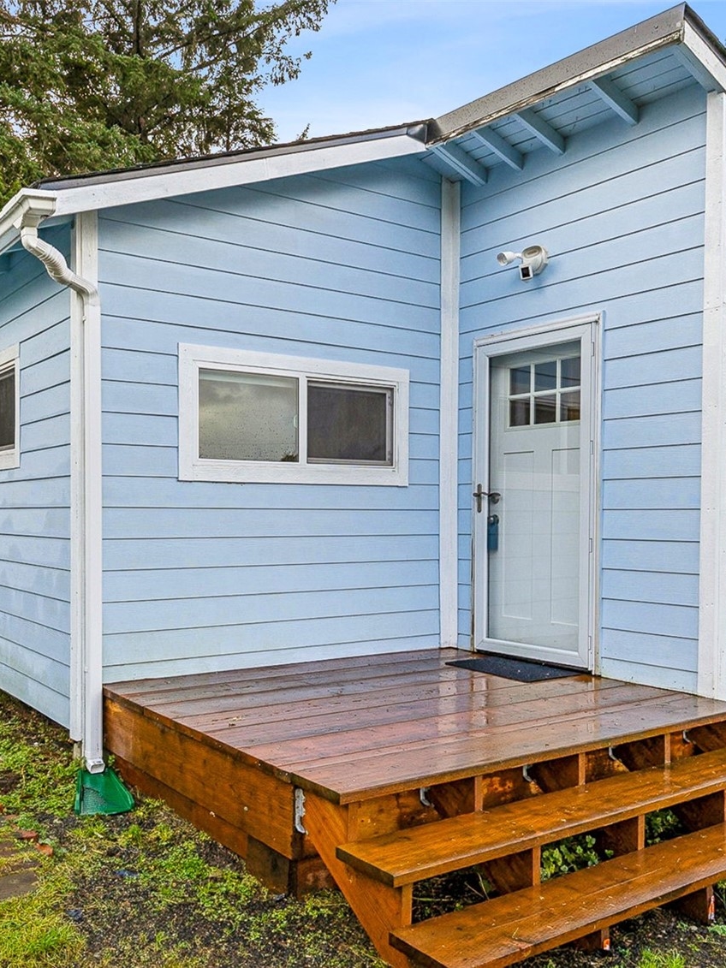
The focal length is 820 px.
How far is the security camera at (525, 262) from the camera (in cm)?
454.3
